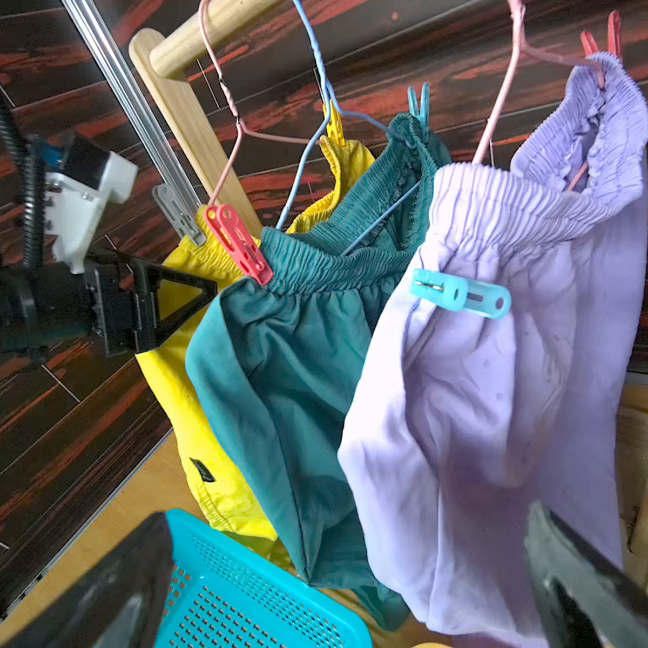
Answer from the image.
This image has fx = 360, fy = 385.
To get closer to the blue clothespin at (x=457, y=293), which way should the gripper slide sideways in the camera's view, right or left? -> right
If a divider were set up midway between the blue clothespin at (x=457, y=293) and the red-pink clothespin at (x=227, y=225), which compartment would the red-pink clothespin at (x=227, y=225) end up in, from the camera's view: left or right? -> left
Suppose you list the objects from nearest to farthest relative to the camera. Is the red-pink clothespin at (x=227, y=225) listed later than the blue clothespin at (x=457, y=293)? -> yes
